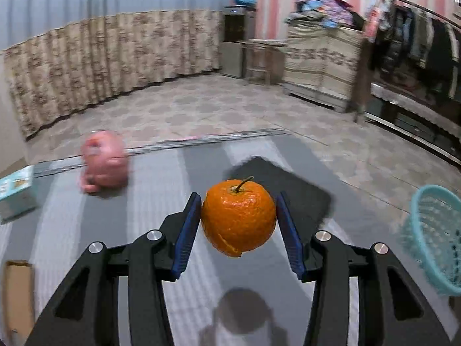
Wedging a spacer between the orange near <239, 218> and the pink mug, should it be placed just right or left of the pink mug in the image? right
For an observer way out past the orange near <239, 218> and the pink mug, facing the camera, which would be the background object, the pink mug or the orange near <239, 218>? the orange
Would a person facing the camera see the pink mug to the right of the orange near <239, 218>? yes
With y pointing up, when moving the mouse from the pink mug to the orange near <239, 218>, is the vertical offset negative or positive? negative
Does the orange near <239, 218> fail to be nearer the lens than the pink mug? no
